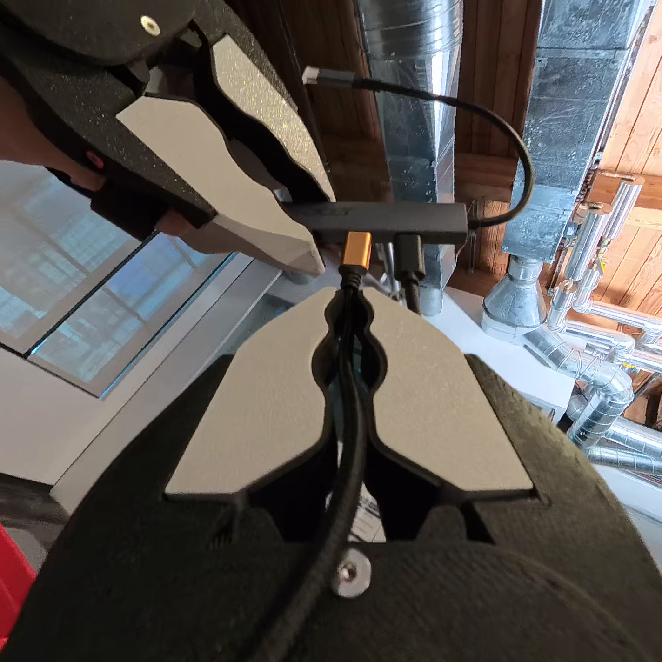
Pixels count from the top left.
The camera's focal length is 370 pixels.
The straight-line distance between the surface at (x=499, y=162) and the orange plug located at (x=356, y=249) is 2.8 metres.
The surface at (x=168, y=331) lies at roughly 3.6 metres from the camera.
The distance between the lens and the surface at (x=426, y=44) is 1.5 metres.
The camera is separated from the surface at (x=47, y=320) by 2.8 metres.
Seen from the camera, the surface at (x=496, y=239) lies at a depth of 3.0 metres.
